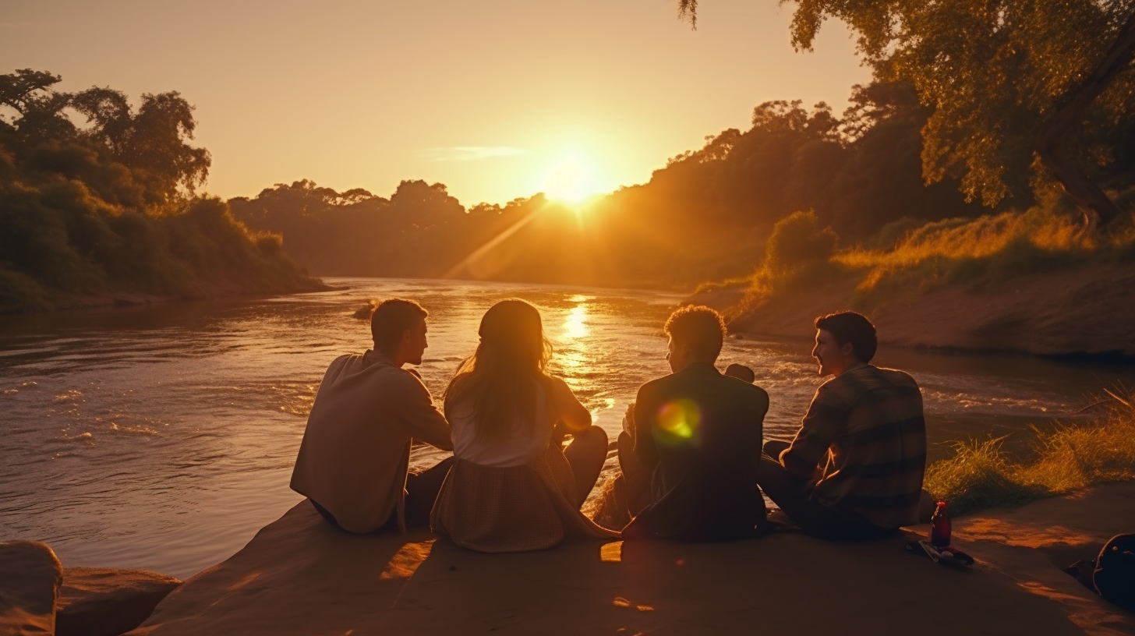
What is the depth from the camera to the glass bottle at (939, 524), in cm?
450.0
